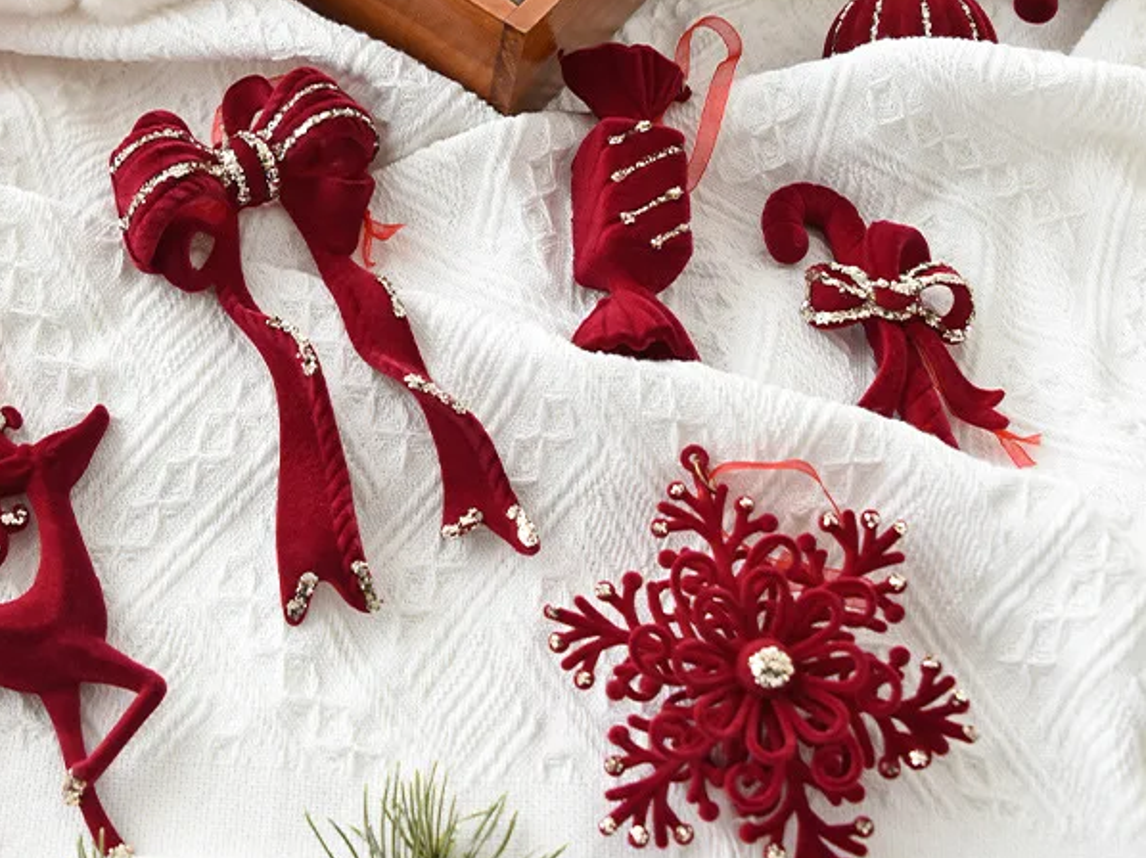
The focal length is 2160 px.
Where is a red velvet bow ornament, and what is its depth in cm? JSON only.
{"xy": [330, 217], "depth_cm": 57.6}
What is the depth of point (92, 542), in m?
0.537
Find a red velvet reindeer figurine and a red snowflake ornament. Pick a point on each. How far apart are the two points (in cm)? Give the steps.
Red velvet reindeer figurine: pixel (2, 629), depth ≈ 51.4 cm
Red snowflake ornament: pixel (759, 678), depth ≈ 49.7 cm
Offset across the image ≈ 17.7 cm
Depth offset = 51.4 − 49.7 = 1.7 cm
Straight-line distance = √(offset across the image² + depth offset²) = √(17.7² + 1.7²) = 17.8 cm
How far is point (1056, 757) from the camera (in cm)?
51.7
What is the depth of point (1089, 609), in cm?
52.7
